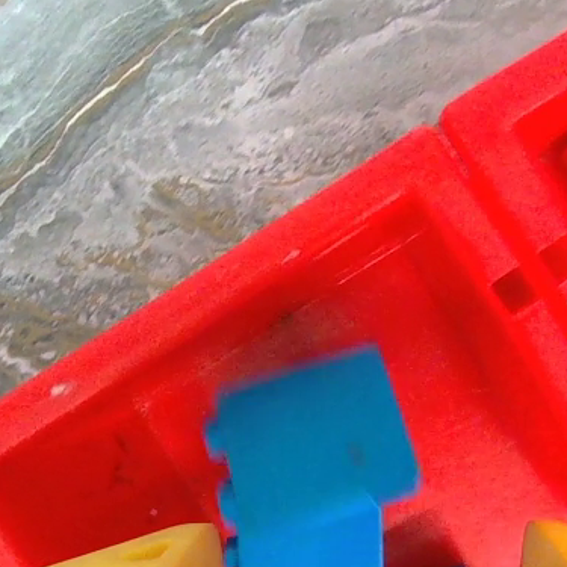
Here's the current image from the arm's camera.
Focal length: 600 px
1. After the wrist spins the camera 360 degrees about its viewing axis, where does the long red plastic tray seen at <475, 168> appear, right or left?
right
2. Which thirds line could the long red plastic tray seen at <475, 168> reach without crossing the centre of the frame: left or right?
right
